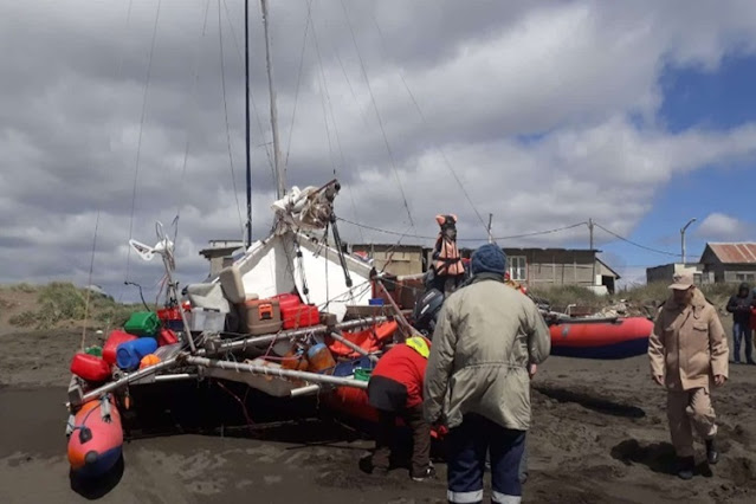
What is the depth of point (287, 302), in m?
8.359
